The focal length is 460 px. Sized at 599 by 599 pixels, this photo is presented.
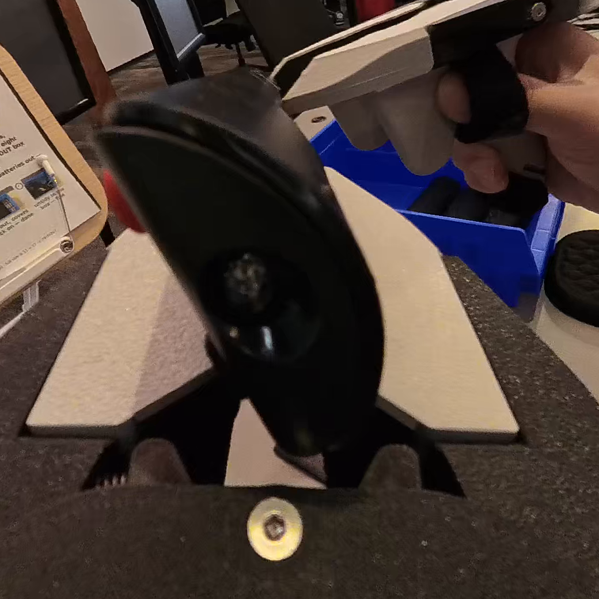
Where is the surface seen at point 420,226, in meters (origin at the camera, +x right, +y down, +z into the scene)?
(0.027, -0.018, 0.103)

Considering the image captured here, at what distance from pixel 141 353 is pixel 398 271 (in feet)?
0.163

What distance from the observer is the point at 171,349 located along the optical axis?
79 mm

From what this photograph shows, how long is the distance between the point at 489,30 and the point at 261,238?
0.139m

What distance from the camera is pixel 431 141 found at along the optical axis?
0.589 ft

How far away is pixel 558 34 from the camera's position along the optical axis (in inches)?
7.13

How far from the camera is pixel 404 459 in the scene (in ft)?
0.229

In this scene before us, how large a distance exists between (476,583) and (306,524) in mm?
17

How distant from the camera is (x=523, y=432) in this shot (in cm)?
7.1

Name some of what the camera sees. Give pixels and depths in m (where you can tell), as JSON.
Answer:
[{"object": "red button", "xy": [120, 203]}, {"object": "black remote", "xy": [254, 254], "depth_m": 0.062}, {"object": "blue bin", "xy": [481, 239]}]

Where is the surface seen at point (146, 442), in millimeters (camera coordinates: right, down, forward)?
(-22, 19, 71)

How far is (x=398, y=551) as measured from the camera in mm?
56

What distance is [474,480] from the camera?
0.231 ft

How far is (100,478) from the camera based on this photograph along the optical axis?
0.073 meters

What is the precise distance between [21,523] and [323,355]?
39mm
